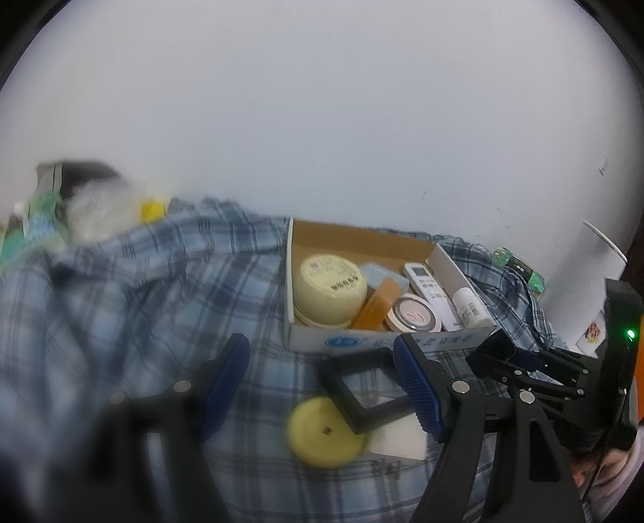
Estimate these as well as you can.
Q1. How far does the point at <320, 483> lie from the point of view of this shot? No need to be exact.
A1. approximately 123 mm

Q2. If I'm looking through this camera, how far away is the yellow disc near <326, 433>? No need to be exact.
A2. approximately 153 mm

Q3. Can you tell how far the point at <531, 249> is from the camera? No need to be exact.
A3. approximately 607 mm

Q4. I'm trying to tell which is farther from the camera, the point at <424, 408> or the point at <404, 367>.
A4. the point at <404, 367>

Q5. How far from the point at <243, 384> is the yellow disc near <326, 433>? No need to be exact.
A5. approximately 75 mm

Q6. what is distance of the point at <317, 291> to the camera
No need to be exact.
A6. approximately 211 mm

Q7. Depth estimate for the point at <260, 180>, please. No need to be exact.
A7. approximately 371 mm

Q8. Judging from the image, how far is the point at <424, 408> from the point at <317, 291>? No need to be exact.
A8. approximately 149 mm

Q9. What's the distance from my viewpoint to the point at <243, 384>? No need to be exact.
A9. approximately 176 mm

